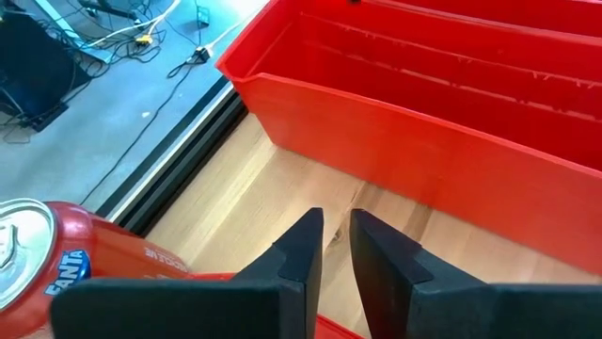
In terms of depth, which comes first from the camera: point column 137, row 78 or the soda can at column 38, row 254? Answer in JSON.
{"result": "soda can at column 38, row 254"}

Please verify whether the lens is less than 20 centimeters from point column 239, row 104. Answer in JSON.
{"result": false}

How far does the camera sit from point column 479, row 148? Use centimeters. Answer in JSON.
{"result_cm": 15.4}

Distance of point column 73, row 69 relative to the soda can at column 38, row 254? Use centimeters. Answer in JSON.
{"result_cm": 239.3}

As seen in the photo, which lies farther from the camera: point column 73, row 69 or point column 292, row 69? Answer in JSON.
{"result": "point column 73, row 69"}

How much further from the camera does point column 7, row 140 appear to be than point column 172, row 266? Use centimeters. Answer in JSON.
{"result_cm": 165.7}

